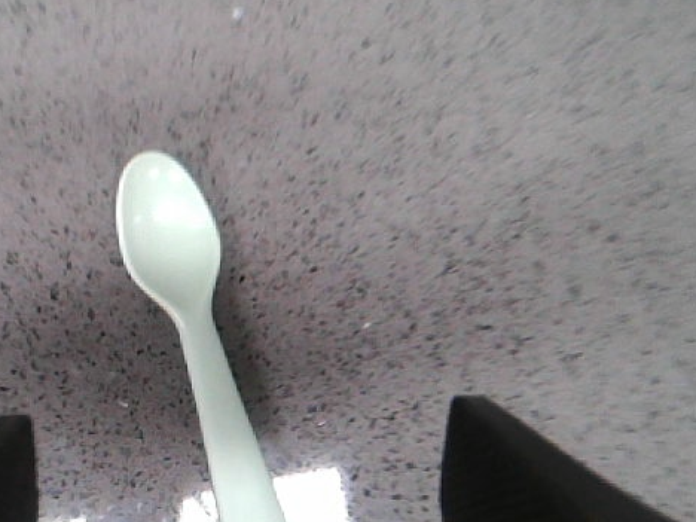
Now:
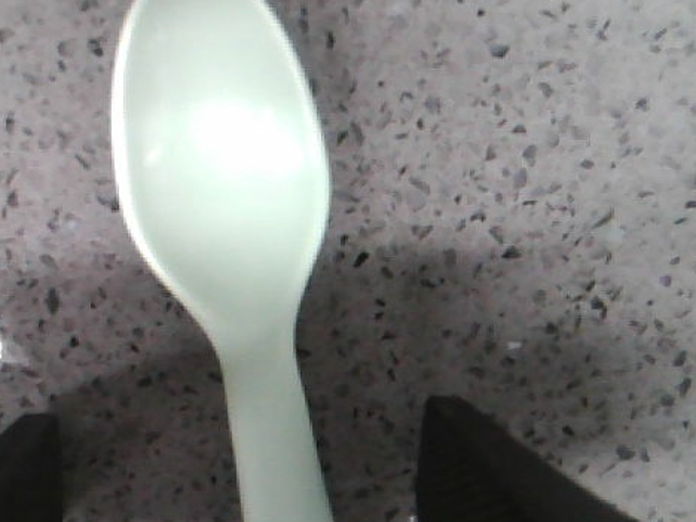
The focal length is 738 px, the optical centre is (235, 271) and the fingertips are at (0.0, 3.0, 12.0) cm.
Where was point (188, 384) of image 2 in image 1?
[162, 350]
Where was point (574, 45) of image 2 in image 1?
[324, 173]
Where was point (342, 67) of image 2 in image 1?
[220, 191]
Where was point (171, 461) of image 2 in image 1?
[157, 392]
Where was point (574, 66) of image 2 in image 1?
[326, 182]
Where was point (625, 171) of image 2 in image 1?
[360, 226]
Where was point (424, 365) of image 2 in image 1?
[281, 329]
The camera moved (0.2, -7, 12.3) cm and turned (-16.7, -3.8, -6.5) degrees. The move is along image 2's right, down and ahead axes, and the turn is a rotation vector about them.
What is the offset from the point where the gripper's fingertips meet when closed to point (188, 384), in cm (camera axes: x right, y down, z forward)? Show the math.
Same point in image 1: (162, 350)
Lens distortion: small
With the camera's turn undone = (162, 350) rotated by (16.7, 3.8, 6.5) degrees = (215, 127)
Disparity in y = 127 − 384 = -257 px
Pixels from centre = 127 − 271 = -144 px
Depth = (focal length × move down − pixels from centre × move ahead) / disparity = (738 × (-7) − (-144) × 12.3) / (-257) = (-5166 − (-1771.2)) / (-257) = -3394.8 / (-257) = 13.2 cm
Right of the camera = (x − centre x) × depth / focal length = (188 − 235) × 13.2 / 738 = -0.8 cm
Down from the camera = (y − centre y) × depth / focal length = (384 − 271) × 13.2 / 738 = 2.0 cm
Offset = (right, down, depth) − fingertips = (-0.8, 2.0, 13.2) − (0.0, 3.0, 12.0) = (-0.8, -1.0, 1.2) cm
Between the fingers? maybe
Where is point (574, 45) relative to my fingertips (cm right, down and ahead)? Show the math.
Same point in image 1: (324, 173)
Lens distortion: small
With the camera's turn undone = (324, 173) rotated by (16.7, 3.8, 6.5) degrees = (409, -49)
Disparity in x = 409 − 574 = -165 px
Pixels from centre = 409 − 235 = 174 px
Depth = (focal length × move right − pixels from centre × move ahead) / disparity = (738 × 0.2 − 174 × 12.3) / (-165) = (147.6 − 2140.2) / (-165) = -1992.6 / (-165) = 12.1 cm
Right of the camera = (x − centre x) × depth / focal length = (574 − 235) × 12.1 / 738 = 5.6 cm
Down from the camera = (y − centre y) × depth / focal length = (45 − 271) × 12.1 / 738 = -3.7 cm
Offset = (right, down, depth) − fingertips = (5.6, -3.7, 12.1) − (0.0, 3.0, 12.0) = (5.6, -6.7, 0.1) cm
Between the fingers? no
